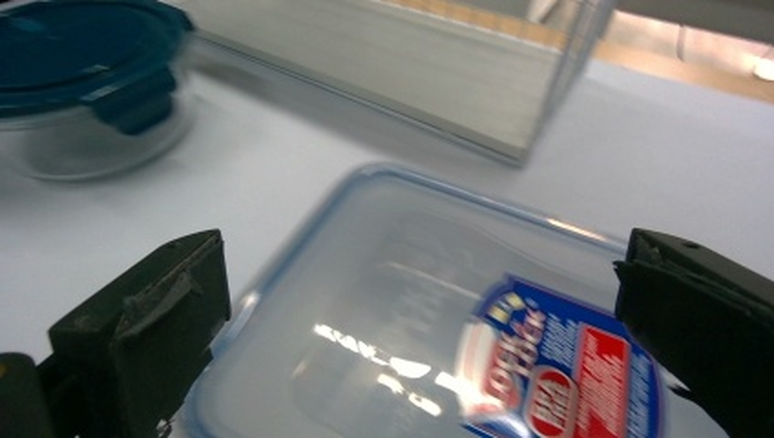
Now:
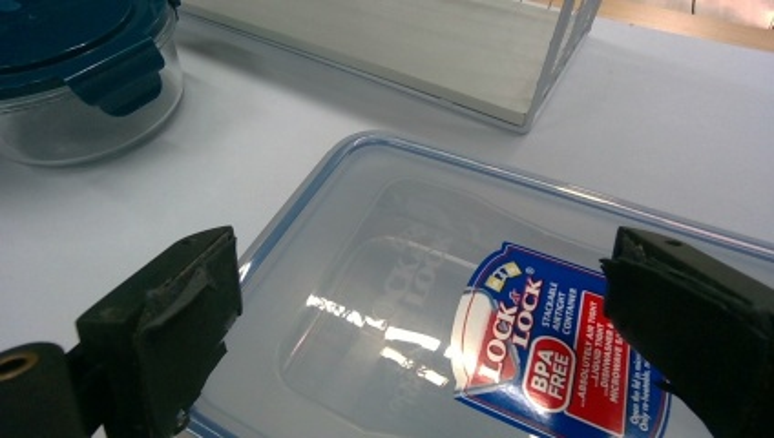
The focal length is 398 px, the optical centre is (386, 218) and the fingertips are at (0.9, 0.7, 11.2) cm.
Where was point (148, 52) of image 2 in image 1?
[163, 75]
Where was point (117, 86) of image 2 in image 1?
[133, 108]
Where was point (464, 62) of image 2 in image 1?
[465, 97]
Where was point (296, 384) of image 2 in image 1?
[305, 407]
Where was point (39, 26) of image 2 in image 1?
[58, 46]
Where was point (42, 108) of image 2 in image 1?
[57, 126]
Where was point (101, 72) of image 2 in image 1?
[117, 93]
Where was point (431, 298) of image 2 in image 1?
[437, 326]
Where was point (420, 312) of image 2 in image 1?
[427, 340]
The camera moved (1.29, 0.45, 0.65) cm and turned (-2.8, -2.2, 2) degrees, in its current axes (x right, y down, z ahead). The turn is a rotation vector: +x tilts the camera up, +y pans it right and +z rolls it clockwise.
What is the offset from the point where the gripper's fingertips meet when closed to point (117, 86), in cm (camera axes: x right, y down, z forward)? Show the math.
In image 1: (133, 108)
Lens distortion: small
Corrected for the turn = (133, 108) rotated by (2.8, 2.2, -2) degrees = (147, 98)
Disparity in x = 147 - 117 = 30 px
Pixels from centre = 147 - 386 = -239 px
Depth = (focal length · move right - pixels from centre · move ahead) / disparity = (398 · 1.29 - (-239) · 0.65) / 30 = (513.42 - (-155.35)) / 30 = 668.77 / 30 = 22.3 cm
Right of the camera ≈ -15.2 cm
Down from the camera ≈ -7.5 cm
From the fingertips = (right, down, depth) - fingertips = (-15.2, -7.5, 22.3) - (0.9, 0.7, 11.2) = (-16.1, -8.2, 11.1) cm
Is that point where the fingertips would close? no
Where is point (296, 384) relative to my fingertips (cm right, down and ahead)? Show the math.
In image 1: (305, 407)
Lens distortion: small
Corrected for the turn = (305, 407) rotated by (2.8, 2.2, -2) degrees = (328, 385)
Disparity in x = 328 - 296 = 32 px
Pixels from centre = 328 - 386 = -58 px
Depth = (focal length · move right - pixels from centre · move ahead) / disparity = (398 · 1.29 - (-58) · 0.65) / 32 = (513.42 - (-37.7)) / 32 = 551.12 / 32 = 17.2 cm
Right of the camera = (x - centre x) · depth / focal length = (296 - 386) · 17.2 / 398 = -3.9 cm
Down from the camera = (y - centre y) · depth / focal length = (384 - 218) · 17.2 / 398 = 7.2 cm
From the fingertips = (right, down, depth) - fingertips = (-3.9, 7.2, 17.2) - (0.9, 0.7, 11.2) = (-4.8, 6.5, 6.0) cm
Is that point where the fingertips would close? no
